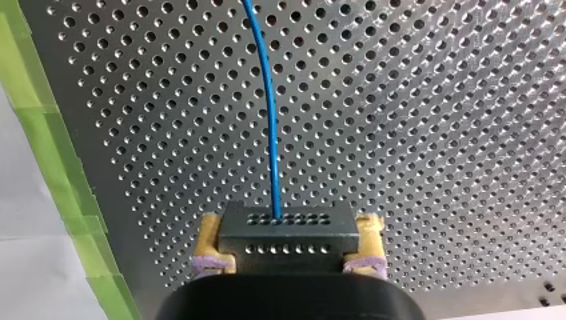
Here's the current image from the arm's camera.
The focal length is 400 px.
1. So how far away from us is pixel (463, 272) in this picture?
49.9 cm.
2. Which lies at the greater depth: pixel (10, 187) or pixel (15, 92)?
Pixel (10, 187).
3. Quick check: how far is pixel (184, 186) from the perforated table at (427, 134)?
24.8 cm.
